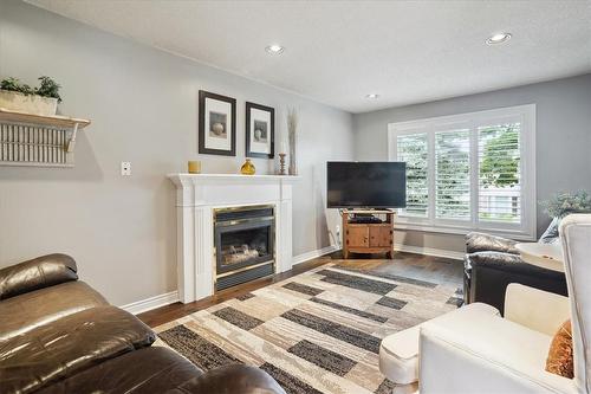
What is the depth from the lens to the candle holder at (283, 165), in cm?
402.7
